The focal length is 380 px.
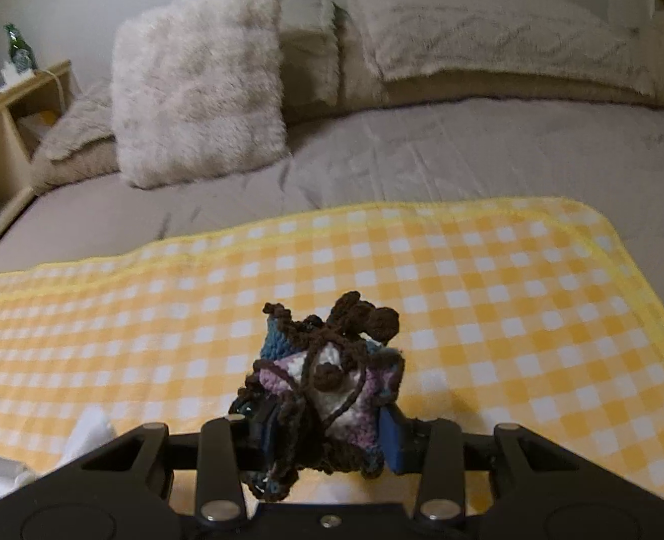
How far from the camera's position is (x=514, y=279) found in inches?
12.58

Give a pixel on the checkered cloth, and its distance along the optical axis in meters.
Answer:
(502, 302), 0.303 meters

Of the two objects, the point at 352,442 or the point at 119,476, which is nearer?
the point at 119,476

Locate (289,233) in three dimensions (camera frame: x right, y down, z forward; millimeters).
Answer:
(-47, -41, 418)

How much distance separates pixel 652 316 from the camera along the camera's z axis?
0.825 feet

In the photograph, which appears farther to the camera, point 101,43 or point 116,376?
point 101,43

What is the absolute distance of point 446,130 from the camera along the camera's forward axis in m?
0.584

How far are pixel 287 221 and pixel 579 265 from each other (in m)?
0.326

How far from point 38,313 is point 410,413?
1.654 ft

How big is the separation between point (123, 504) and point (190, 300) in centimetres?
34.7

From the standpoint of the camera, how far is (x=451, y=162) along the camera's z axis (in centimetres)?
49.6

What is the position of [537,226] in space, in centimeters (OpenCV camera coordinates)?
(22.4, -5.2, 36.4)

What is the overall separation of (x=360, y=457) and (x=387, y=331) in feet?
0.152

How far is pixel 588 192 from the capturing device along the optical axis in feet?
1.310

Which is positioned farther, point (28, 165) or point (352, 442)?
point (28, 165)

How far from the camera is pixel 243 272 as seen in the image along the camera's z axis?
15.30 inches

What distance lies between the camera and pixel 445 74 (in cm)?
64.2

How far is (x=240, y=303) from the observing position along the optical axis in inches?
14.01
